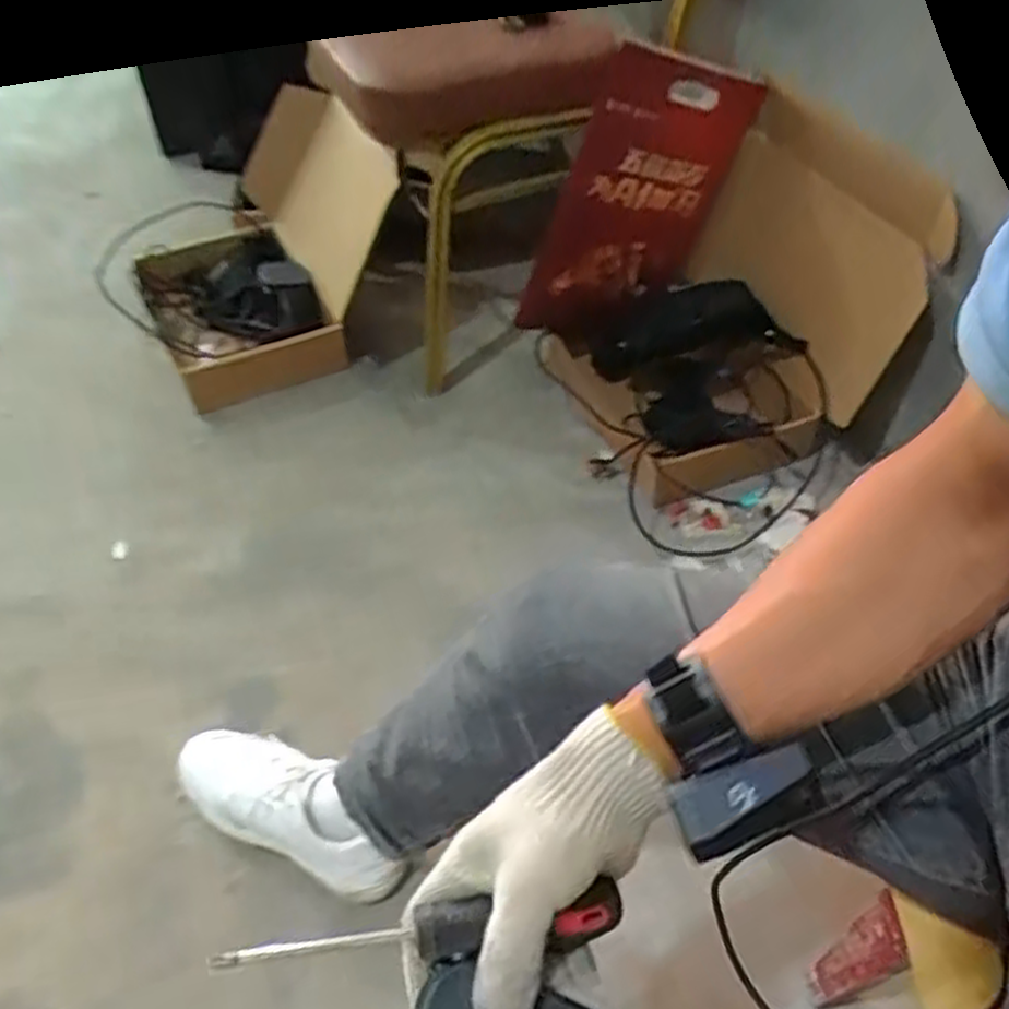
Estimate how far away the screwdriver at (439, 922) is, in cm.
43.7
